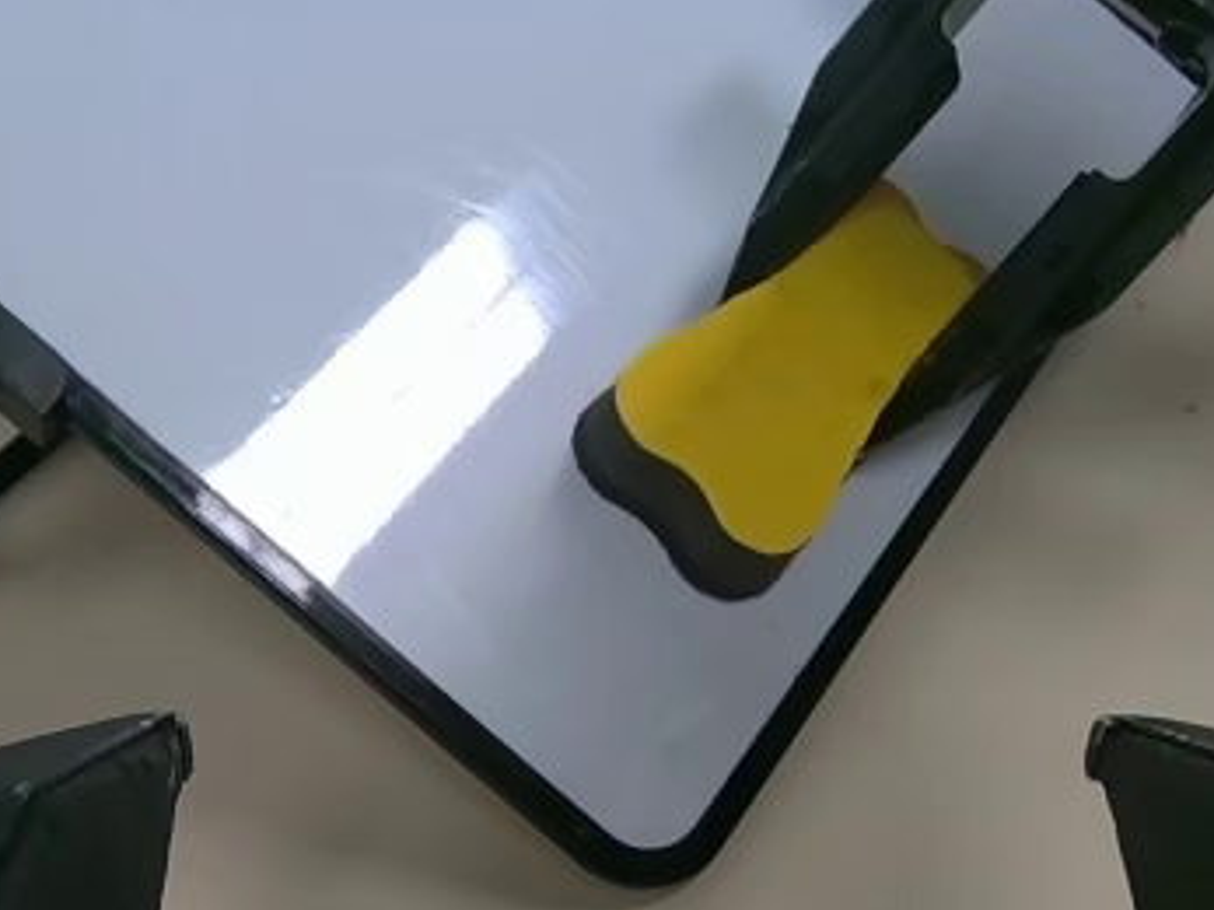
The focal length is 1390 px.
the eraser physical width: 0.029 m
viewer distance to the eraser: 0.195 m
